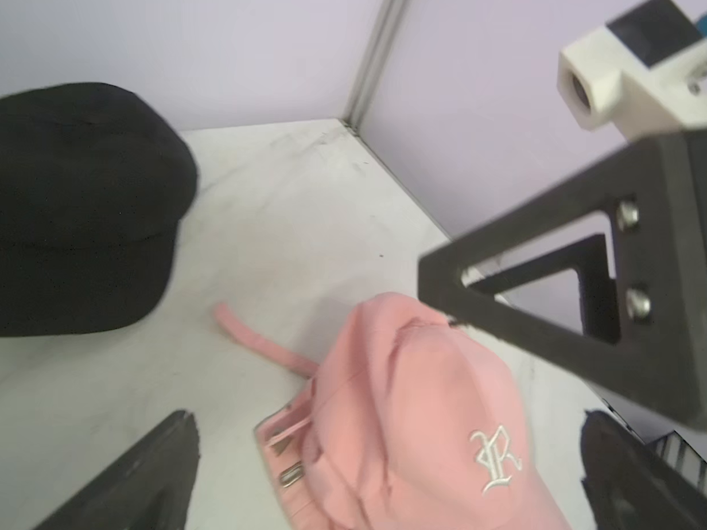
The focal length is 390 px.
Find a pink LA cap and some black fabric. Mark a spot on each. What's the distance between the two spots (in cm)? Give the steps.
Pink LA cap: at (396, 452), depth ≈ 28.5 cm
Black fabric: at (71, 172), depth ≈ 33.7 cm
Offset in the image plane ≈ 34.7 cm
Depth offset = 33.7 - 28.5 = 5.2 cm
Total distance = √(offset in the image plane² + depth offset²) = √(34.7² + 5.2²) = 35.1 cm
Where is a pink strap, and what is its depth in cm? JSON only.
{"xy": [247, 337], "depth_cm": 38.8}
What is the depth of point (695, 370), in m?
0.093
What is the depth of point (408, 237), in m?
0.608
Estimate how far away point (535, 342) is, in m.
0.117
